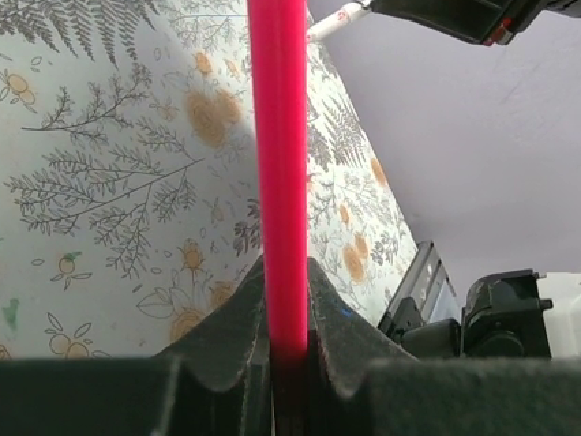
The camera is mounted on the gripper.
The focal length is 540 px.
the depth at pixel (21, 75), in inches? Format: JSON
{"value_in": 10.4}
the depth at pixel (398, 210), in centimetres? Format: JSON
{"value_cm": 73.4}
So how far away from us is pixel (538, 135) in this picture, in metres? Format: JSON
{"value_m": 0.704}
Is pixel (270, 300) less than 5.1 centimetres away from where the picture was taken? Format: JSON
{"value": false}
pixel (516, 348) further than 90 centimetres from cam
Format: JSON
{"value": false}
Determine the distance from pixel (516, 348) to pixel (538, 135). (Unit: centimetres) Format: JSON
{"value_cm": 36.5}
